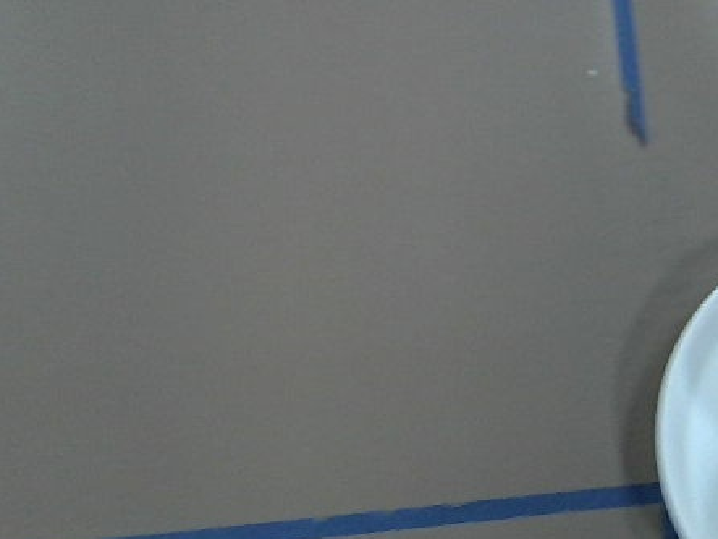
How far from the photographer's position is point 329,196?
375 millimetres

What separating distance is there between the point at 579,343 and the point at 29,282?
26.8 cm

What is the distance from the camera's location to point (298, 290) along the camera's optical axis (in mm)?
370

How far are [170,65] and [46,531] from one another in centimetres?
23.2

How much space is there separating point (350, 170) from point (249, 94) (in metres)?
0.064

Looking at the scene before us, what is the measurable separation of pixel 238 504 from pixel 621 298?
0.685 feet

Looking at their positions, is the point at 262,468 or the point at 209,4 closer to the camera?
the point at 262,468

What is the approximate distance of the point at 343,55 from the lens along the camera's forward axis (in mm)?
385

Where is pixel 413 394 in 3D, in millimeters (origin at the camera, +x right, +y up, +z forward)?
(26, -60, 361)

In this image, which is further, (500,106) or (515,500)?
(500,106)

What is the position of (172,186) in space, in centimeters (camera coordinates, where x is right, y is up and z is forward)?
(-9.2, 4.1, 37.9)

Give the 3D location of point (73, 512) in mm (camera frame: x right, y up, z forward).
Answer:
(-133, -113, 360)

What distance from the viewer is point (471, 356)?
0.362 meters

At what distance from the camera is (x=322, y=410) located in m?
0.361

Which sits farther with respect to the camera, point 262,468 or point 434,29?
point 434,29

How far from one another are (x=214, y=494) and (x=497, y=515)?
13.4cm

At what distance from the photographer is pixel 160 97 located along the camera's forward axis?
0.386 metres

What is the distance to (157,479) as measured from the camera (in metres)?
0.360

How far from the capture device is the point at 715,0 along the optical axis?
1.250ft

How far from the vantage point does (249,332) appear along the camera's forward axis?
0.368m

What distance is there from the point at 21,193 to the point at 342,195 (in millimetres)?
157
